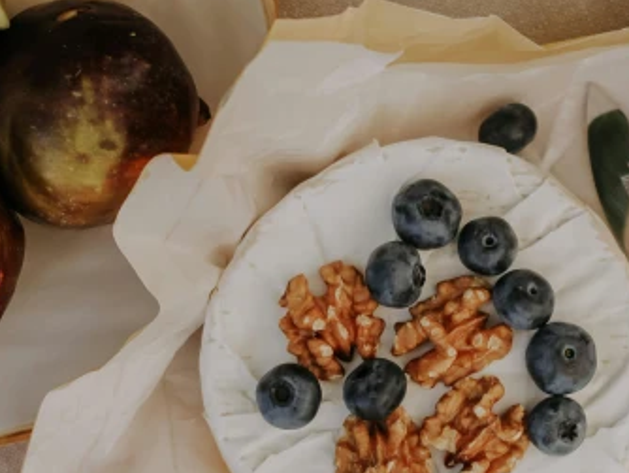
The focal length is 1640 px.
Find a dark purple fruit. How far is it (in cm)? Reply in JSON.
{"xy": [80, 108], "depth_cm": 38.6}
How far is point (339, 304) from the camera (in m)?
0.40
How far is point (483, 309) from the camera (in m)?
0.41
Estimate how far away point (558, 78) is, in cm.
41.3
